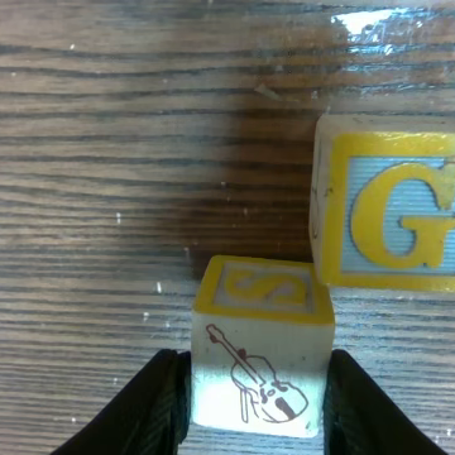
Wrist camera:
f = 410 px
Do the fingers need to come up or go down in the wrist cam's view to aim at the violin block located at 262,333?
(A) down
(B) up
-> (B) up
